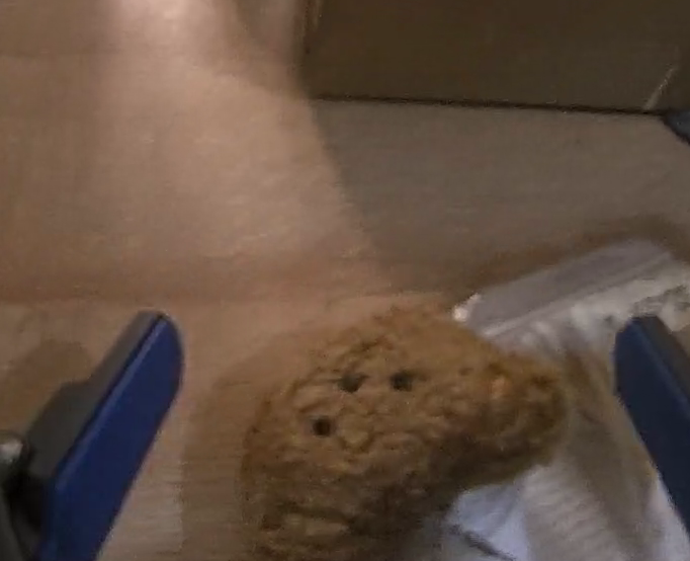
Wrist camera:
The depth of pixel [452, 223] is 20 centimetres.
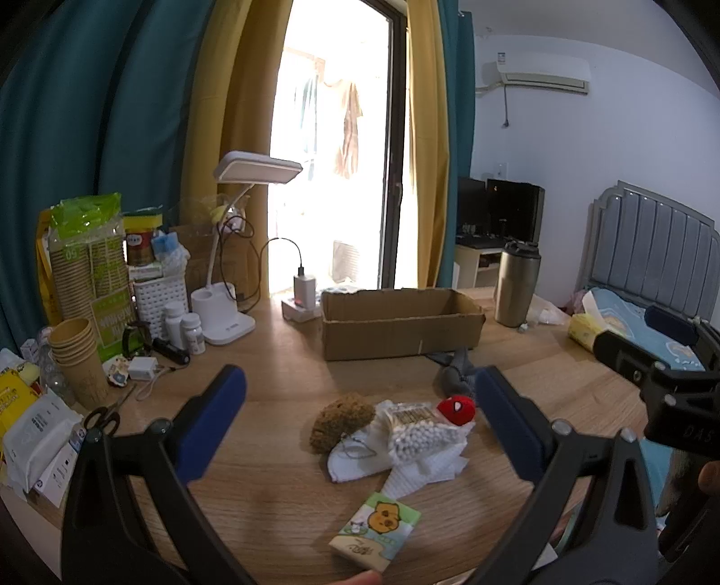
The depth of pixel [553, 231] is 175 centimetres.
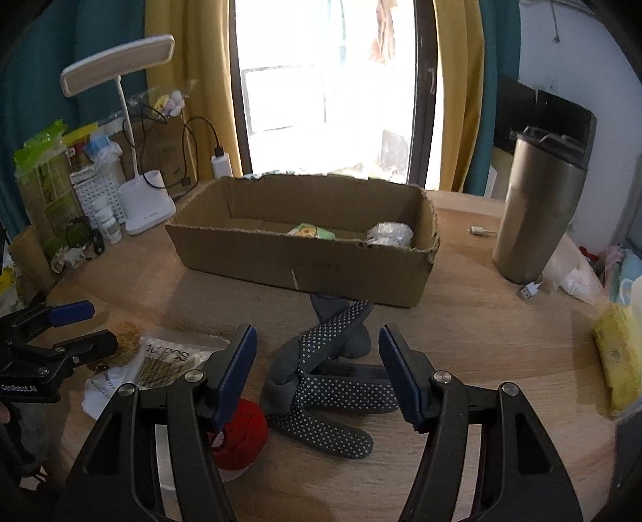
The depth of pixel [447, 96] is 60 centimetres.
